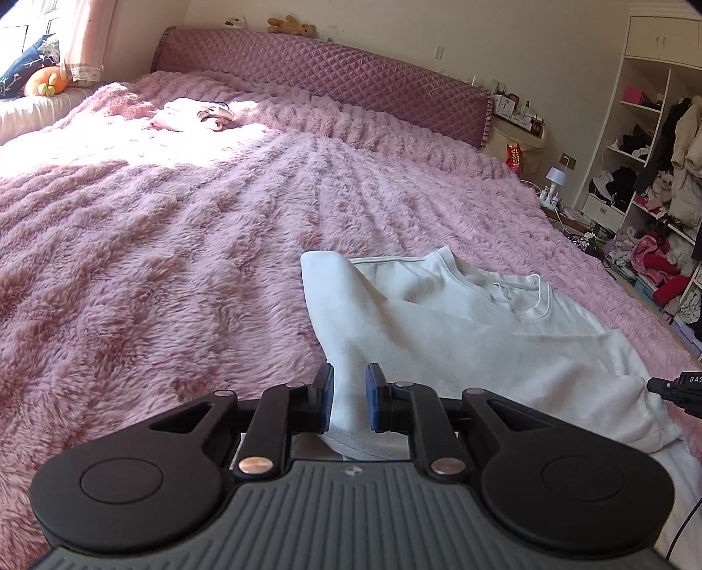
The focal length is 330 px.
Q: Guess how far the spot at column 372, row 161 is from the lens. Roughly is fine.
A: about 110 cm
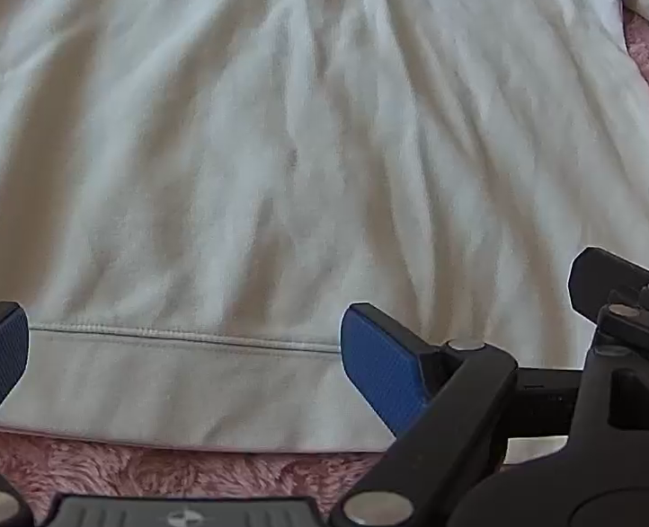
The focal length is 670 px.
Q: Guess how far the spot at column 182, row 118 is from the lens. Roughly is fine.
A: about 35 cm
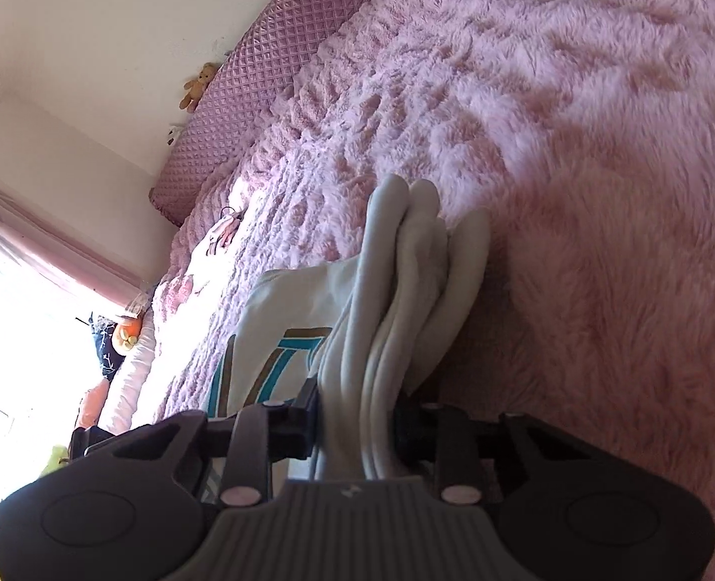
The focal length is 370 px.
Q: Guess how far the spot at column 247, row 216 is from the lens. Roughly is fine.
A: about 133 cm
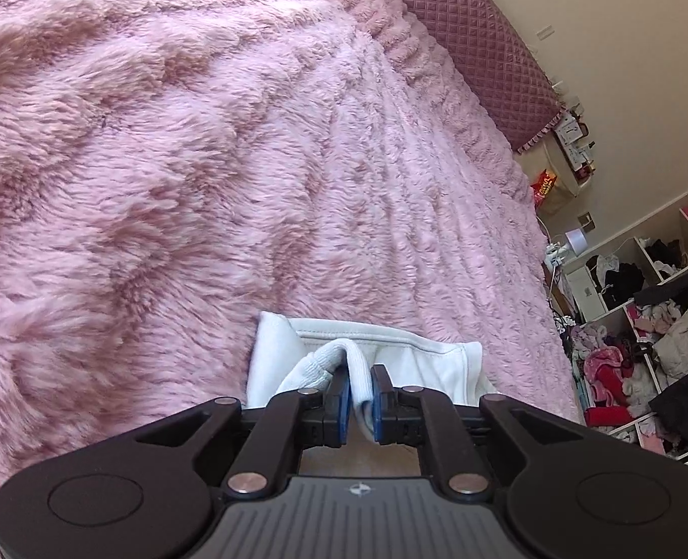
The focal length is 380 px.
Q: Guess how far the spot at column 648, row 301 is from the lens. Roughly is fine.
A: about 190 cm
